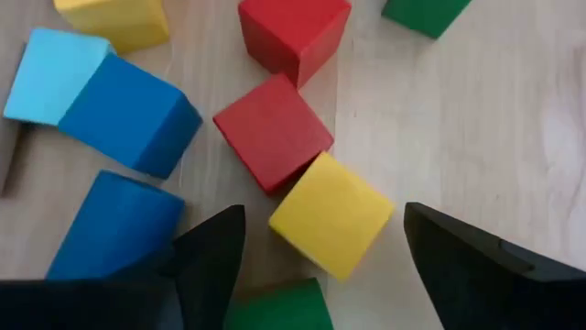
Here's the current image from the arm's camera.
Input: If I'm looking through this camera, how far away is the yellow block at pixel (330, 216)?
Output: 9.1 centimetres
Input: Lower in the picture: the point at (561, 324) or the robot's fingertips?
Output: the point at (561, 324)
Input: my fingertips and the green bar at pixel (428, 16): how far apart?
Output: 9.7 centimetres
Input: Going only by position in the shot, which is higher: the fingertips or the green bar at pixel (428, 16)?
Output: the green bar at pixel (428, 16)
